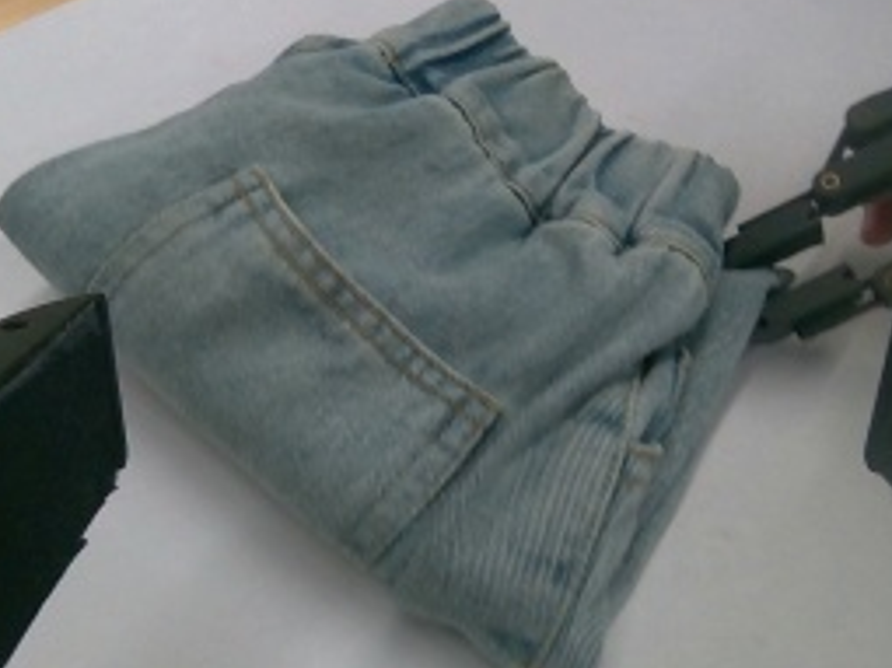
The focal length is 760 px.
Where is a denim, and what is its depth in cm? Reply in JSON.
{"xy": [435, 316], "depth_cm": 19.3}
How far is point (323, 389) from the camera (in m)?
0.183
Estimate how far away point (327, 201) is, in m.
0.212
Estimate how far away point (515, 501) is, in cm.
17.2
